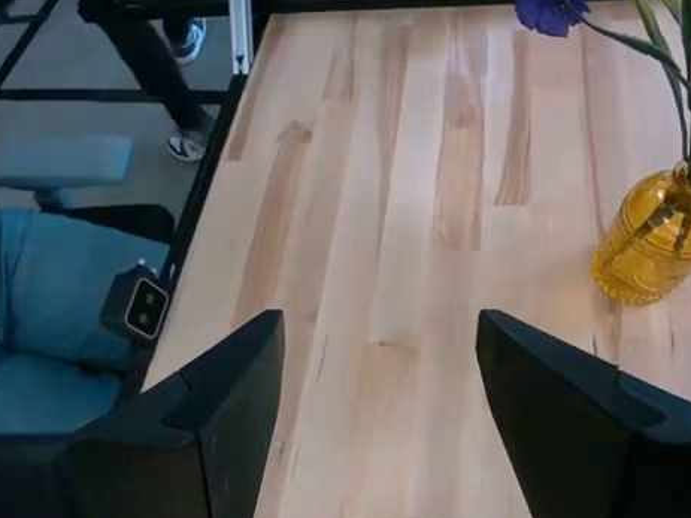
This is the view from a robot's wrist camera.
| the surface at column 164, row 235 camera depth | 30.1 in. |
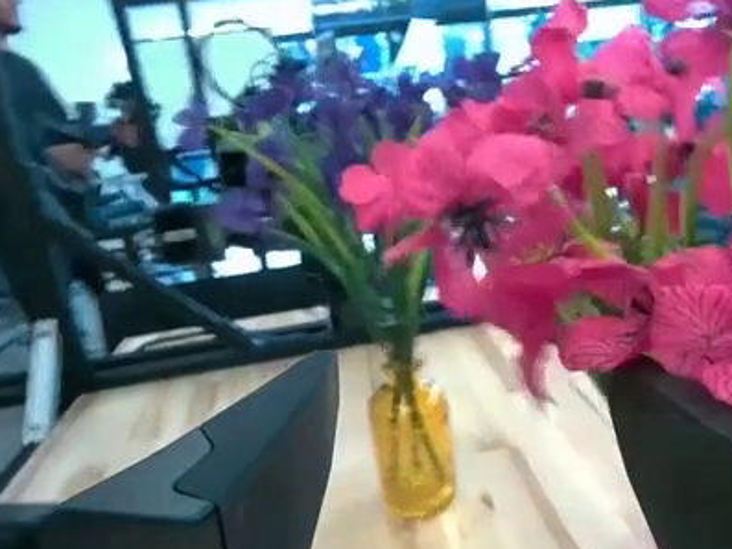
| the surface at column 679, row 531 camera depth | 3.1 in. |
